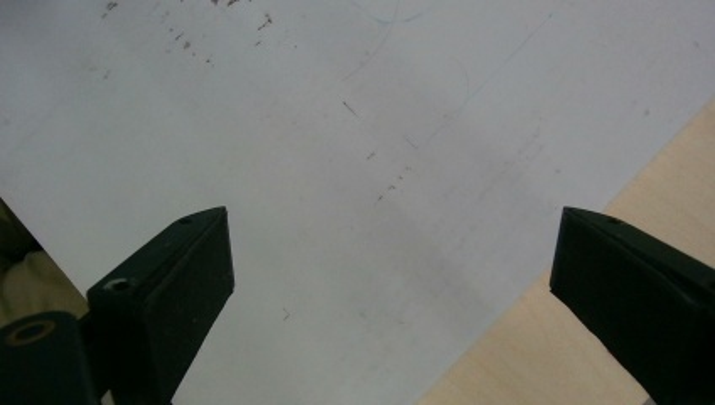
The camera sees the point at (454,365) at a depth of 25.1 cm.
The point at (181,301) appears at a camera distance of 7.1 cm.
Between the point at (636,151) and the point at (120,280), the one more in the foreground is the point at (120,280).
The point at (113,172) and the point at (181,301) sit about 26.0 cm from each other.
